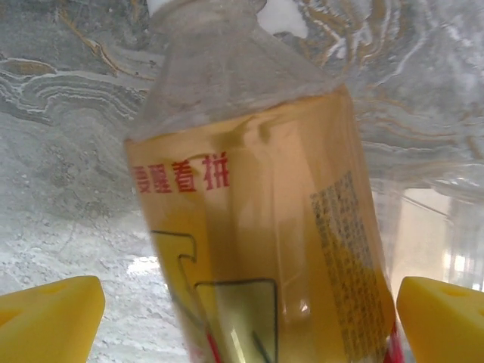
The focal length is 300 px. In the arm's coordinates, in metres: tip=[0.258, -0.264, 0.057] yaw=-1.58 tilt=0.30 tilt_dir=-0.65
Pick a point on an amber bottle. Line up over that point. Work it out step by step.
Amber bottle: at (257, 190)
Where the gripper would land: (249, 293)
Error right in the picture ≈ -0.002 m
Error up in the picture ≈ 0.039 m
Picture right, in the arm's axes = (cos(yaw), sin(yaw)) = (cos(-1.58), sin(-1.58)) = (-0.009, -1.000)
Picture up, in the arm's axes = (-sin(yaw), cos(yaw)) = (1.000, -0.009)
Move = error right · picture right + error up · picture up = -0.002 · (-0.009, -1.000) + 0.039 · (1.000, -0.009) = (0.039, 0.002) m
Target = tip + move = (0.258, -0.264) + (0.039, 0.002) = (0.297, -0.262) m
Distance to move = √(0.039² + 0.002²) = 0.039 m
Lined up before moving (within 0.02 m)? 0.039 ≥ 0.02, so no
